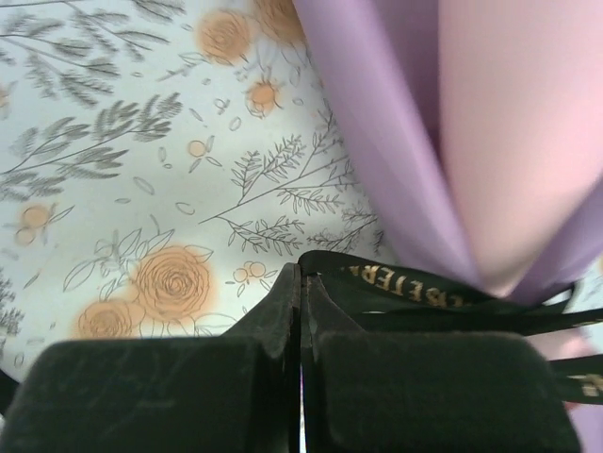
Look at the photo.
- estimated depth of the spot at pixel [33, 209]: 0.189 metres
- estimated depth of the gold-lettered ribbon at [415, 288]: 0.171 metres
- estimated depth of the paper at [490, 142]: 0.169 metres
